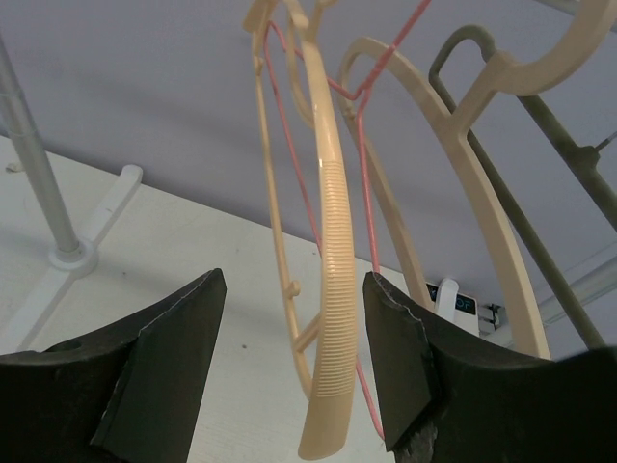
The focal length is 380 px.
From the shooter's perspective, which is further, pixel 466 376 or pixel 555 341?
pixel 555 341

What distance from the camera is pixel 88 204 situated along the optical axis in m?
0.60

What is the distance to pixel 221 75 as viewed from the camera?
0.49 m

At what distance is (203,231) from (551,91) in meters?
0.52

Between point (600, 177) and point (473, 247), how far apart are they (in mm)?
404

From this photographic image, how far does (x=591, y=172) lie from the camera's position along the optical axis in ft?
0.80

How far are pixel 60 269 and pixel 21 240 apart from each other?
0.09 metres

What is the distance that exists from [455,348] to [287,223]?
608 mm

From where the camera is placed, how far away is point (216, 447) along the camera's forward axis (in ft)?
1.53

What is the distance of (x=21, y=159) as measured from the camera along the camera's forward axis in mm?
368

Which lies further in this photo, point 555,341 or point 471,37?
point 555,341

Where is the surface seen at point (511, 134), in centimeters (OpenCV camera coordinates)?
(24.9, -12.6, 46.0)

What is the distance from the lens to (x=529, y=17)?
1.232ft

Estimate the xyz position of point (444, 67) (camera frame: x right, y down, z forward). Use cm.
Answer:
(14.7, -18.4, 40.6)

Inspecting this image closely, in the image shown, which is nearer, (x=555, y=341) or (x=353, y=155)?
(x=353, y=155)

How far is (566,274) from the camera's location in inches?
24.24

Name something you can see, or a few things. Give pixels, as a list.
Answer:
- grey angular hanger (545,130)
- thin pink wire hanger (366,193)

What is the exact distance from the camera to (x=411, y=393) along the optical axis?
83 millimetres
